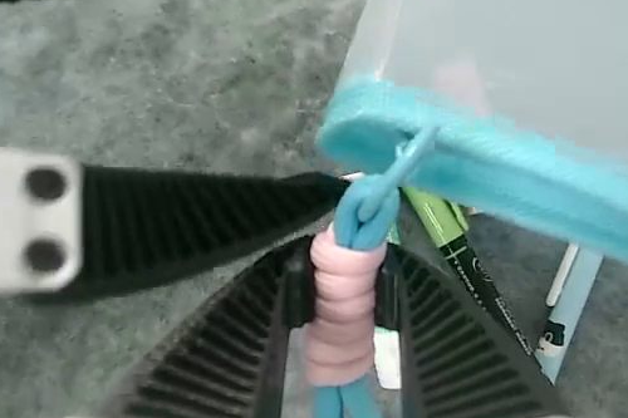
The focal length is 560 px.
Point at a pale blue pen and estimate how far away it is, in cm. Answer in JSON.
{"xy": [584, 266], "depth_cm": 23.0}
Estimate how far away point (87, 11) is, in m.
0.224
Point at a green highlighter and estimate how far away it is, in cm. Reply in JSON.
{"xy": [442, 217], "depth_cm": 22.4}
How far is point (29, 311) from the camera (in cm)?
21.3
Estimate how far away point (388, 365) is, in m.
0.213
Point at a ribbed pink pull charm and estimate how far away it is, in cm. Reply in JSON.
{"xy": [339, 345], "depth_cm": 12.3}
